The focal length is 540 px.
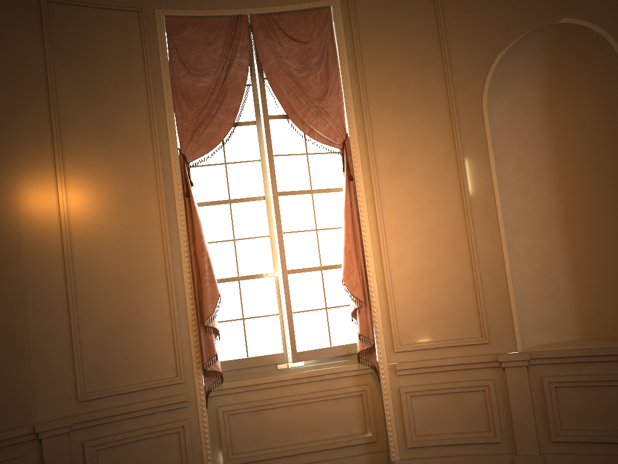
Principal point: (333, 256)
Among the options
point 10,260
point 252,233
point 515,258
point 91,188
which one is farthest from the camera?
point 252,233

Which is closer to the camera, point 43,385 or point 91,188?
point 43,385

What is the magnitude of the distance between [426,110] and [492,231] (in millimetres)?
1048

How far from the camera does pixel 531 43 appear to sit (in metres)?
3.94

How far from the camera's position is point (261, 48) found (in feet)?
13.8

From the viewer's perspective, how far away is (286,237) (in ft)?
13.8

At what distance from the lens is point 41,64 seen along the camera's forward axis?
3.68m

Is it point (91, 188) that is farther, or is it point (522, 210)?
point (522, 210)

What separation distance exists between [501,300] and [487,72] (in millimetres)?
1670

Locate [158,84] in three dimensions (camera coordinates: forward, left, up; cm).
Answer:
(401, 132, 129)

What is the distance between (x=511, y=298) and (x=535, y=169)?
1065 mm

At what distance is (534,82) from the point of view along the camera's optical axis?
163 inches

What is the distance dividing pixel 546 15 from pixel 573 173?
1.16 m

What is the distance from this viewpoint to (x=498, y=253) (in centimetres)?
389

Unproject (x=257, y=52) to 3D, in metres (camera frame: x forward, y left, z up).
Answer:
(4.23, 0.60, 1.61)

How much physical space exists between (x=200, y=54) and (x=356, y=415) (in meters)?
3.07

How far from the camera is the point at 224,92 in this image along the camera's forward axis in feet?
13.5

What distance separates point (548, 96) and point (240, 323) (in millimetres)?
2984

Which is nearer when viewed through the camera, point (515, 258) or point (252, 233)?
point (515, 258)

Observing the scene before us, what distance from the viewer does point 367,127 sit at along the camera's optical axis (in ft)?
13.6

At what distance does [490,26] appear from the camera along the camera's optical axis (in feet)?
12.9

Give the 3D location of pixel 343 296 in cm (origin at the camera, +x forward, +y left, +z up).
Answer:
(430, -8, -32)

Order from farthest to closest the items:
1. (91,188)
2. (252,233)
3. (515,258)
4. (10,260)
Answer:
(252,233)
(515,258)
(91,188)
(10,260)
